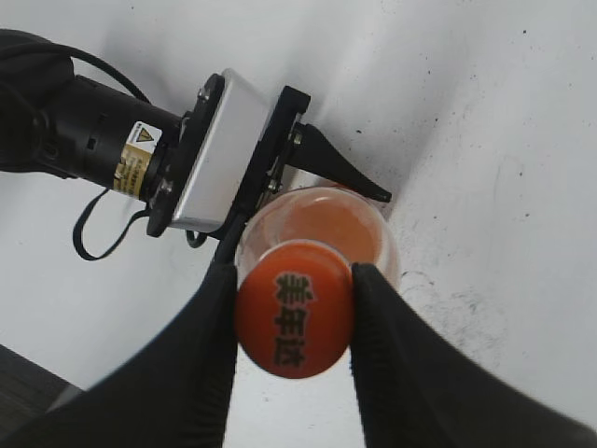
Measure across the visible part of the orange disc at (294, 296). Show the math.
Actual span: about 3.2 cm
Edge pixels: (294, 241), (294, 377)
Apparent span = 377 - 241 = 136 px
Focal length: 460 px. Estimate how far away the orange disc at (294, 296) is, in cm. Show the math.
Distance from the camera = focal length * actual span / apparent span = 460 * 3.2 / 136 = 10.8 cm
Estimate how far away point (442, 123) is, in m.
0.33
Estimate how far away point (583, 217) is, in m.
0.32
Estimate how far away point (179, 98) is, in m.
0.35
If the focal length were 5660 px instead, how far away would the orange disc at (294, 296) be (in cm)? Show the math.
Distance from the camera = focal length * actual span / apparent span = 5660 * 3.2 / 136 = 133.2 cm
